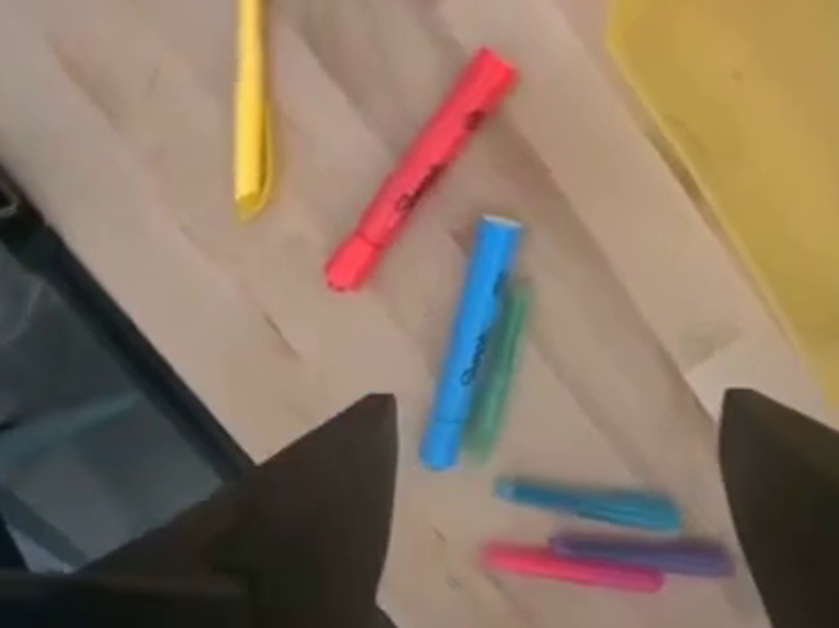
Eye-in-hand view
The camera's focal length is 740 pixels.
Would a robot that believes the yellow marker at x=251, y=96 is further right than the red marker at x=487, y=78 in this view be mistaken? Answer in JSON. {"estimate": "yes"}
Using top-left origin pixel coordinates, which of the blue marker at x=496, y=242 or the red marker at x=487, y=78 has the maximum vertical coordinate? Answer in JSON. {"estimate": "the blue marker"}
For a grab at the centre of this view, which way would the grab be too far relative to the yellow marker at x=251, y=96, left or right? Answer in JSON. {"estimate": "right"}
